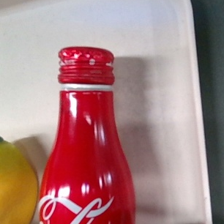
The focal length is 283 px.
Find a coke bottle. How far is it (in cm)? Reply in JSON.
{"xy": [89, 211], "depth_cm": 13.3}
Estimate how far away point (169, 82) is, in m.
0.174
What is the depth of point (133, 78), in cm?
18.0
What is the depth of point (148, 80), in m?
0.177
